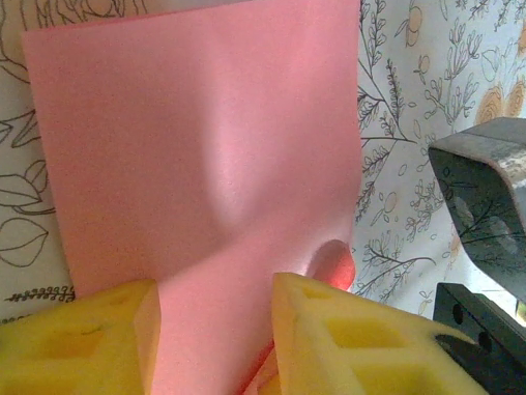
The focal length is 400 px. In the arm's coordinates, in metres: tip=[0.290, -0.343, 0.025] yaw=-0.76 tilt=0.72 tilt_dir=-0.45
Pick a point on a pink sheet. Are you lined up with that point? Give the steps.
Pink sheet: at (199, 128)
Going straight down, the gripper lands at: (191, 278)
Gap right in the image ≈ 0.002 m
Gap up in the image ≈ 0.039 m
Image right, in the arm's axes = (cos(yaw), sin(yaw)) = (cos(-0.76), sin(-0.76)) = (0.725, -0.689)
Image up, in the arm's axes = (-sin(yaw), cos(yaw)) = (0.689, 0.725)
Move = gap right × image right + gap up × image up = 0.002 × (0.725, -0.689) + 0.039 × (0.689, 0.725) = (0.028, 0.027) m
New position = tip + move = (0.290, -0.343) + (0.028, 0.027) = (0.318, -0.316) m
Distance to move = √(0.028² + 0.027²) = 0.039 m
Lined up (within 0.02 m)? 0.039 ≥ 0.02, so no
